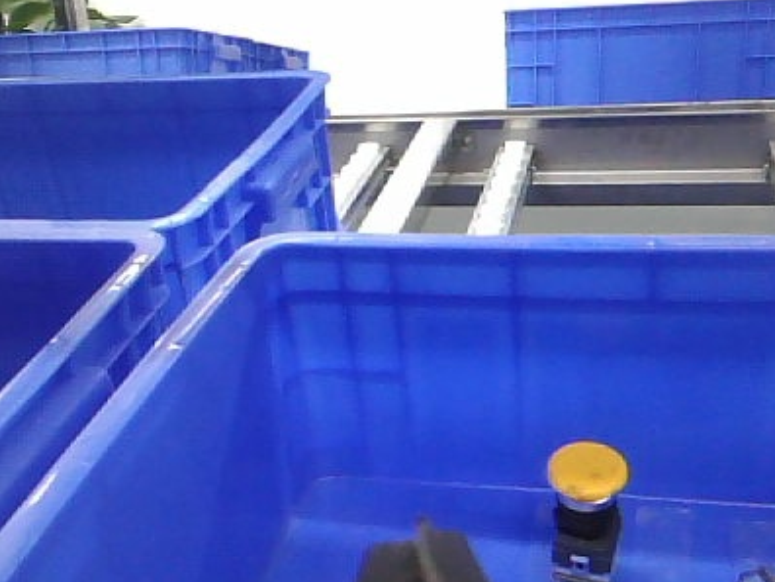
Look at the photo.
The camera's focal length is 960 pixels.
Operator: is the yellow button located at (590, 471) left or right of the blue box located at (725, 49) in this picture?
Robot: Left
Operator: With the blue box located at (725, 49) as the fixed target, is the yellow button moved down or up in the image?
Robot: Up
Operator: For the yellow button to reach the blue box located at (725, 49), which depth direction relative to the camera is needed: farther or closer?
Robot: Farther
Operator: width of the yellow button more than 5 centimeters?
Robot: Nope
